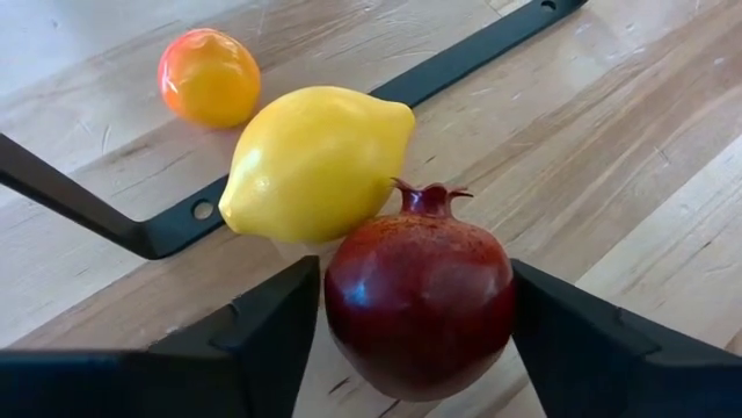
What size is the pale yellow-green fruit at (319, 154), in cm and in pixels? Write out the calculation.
Physical size ~ 4.5 cm
Opposite edges: (296, 242), (337, 87)
Apparent size = sqrt((337 - 296)**2 + (242 - 87)**2) = 160 px
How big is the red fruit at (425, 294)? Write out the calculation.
Physical size ~ 4.5 cm
Opposite edges: (356, 230), (495, 358)
Apparent size = sqrt((495 - 356)**2 + (358 - 230)**2) = 189 px
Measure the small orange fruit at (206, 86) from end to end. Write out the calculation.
Physical size ~ 3.0 cm
Opposite edges: (195, 120), (224, 33)
Apparent size = sqrt((224 - 195)**2 + (120 - 33)**2) = 92 px
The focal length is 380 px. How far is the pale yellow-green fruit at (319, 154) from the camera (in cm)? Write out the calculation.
Distance from the camera = focal length * physical size / apparent size = 380 * 4.5 / 160 = 10.7 cm
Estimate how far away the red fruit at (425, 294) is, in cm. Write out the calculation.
Distance from the camera = focal length * physical size / apparent size = 380 * 4.5 / 189 = 9.0 cm
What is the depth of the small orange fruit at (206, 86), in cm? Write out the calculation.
Distance from the camera = focal length * physical size / apparent size = 380 * 3.0 / 92 = 12.4 cm
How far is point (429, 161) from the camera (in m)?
0.139
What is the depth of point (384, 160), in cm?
10.4
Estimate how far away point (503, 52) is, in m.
0.160
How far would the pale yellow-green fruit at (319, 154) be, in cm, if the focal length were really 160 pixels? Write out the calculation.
Distance from the camera = focal length * physical size / apparent size = 160 * 4.5 / 160 = 4.5 cm
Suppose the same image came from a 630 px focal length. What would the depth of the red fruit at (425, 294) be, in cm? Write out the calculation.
Distance from the camera = focal length * physical size / apparent size = 630 * 4.5 / 189 = 15.0 cm
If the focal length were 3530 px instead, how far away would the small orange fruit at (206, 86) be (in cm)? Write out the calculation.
Distance from the camera = focal length * physical size / apparent size = 3530 * 3.0 / 92 = 115.1 cm
